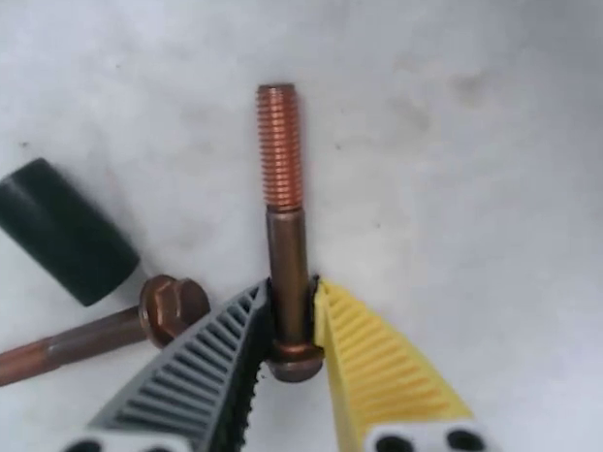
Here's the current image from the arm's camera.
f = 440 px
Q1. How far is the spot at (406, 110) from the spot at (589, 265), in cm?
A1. Around 6.5cm.

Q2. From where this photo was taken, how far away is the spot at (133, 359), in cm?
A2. Around 13.8cm.

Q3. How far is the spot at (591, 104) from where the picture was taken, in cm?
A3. Around 10.3cm.

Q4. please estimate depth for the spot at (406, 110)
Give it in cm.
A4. Around 10.7cm.

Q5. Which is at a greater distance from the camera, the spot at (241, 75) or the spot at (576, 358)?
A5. The spot at (576, 358).

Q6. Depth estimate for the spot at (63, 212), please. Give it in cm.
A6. Around 10.7cm.

